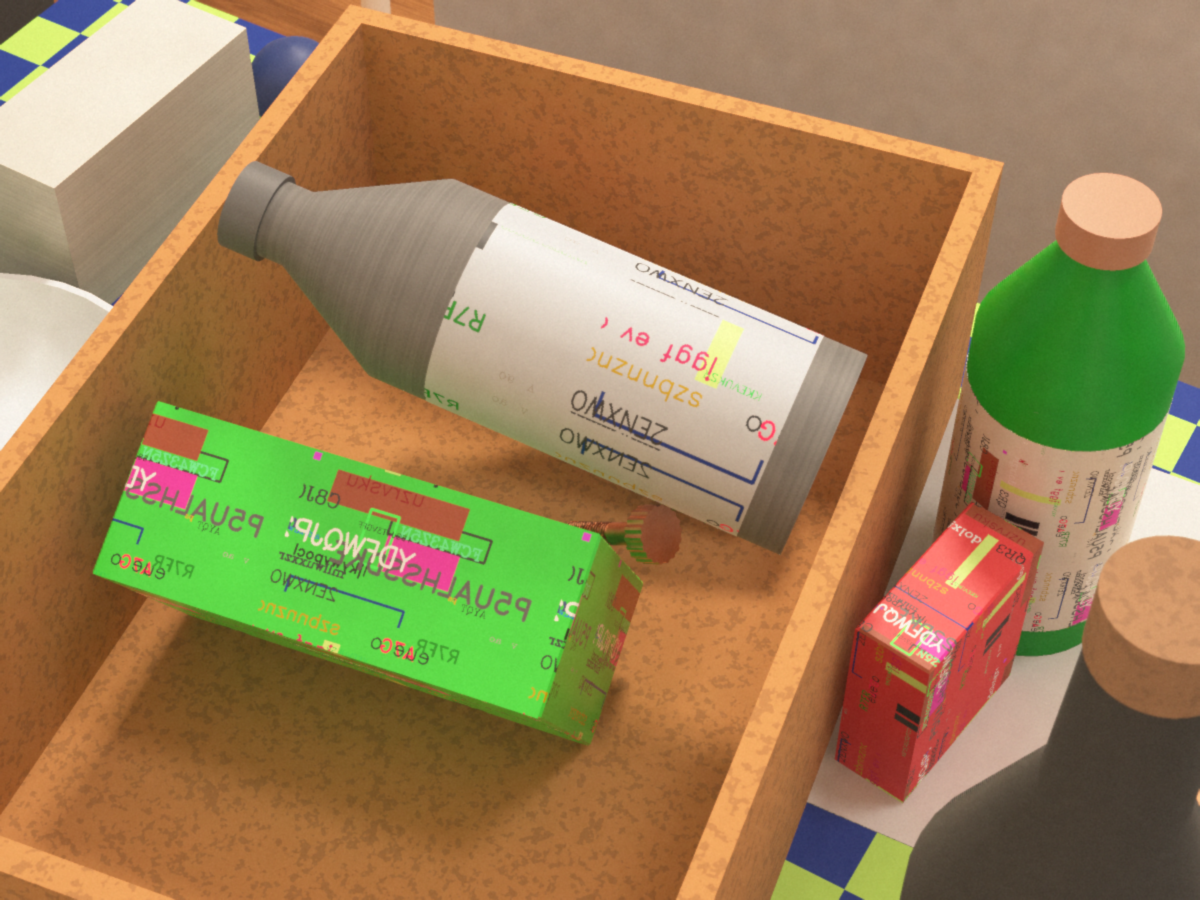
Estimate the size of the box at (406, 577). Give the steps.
Physical size ≈ 17.5 cm
Endpoints: (125, 486), (621, 648)
Size in pixels = √((621 - 125)² + (648 - 486)²) = 522 px
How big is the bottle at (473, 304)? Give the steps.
Physical size ≈ 20.8 cm
Endpoints: (226, 198), (824, 455)
Size in pixels = √((824 - 226)² + (455 - 198)²) = 651 px
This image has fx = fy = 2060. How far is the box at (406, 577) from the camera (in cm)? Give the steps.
Depth = focal length × physical size / size in pixels = 2060 × 17.5 / 522 = 69.1 cm
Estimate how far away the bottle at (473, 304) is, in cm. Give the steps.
Depth = focal length × physical size / size in pixels = 2060 × 20.8 / 651 = 65.8 cm
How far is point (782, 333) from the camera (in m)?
0.639
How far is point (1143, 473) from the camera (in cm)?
68.4
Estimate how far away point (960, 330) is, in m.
0.759
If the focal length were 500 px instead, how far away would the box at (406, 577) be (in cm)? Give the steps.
Depth = focal length × physical size / size in pixels = 500 × 17.5 / 522 = 16.8 cm
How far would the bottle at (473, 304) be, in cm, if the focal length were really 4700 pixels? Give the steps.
Depth = focal length × physical size / size in pixels = 4700 × 20.8 / 651 = 150.2 cm
